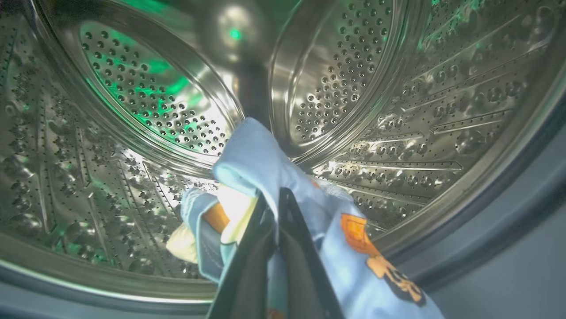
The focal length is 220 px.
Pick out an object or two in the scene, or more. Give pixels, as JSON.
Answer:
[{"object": "steel perforated drum", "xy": [398, 110]}, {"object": "clothes", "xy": [260, 164]}]

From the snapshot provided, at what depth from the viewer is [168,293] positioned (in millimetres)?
172
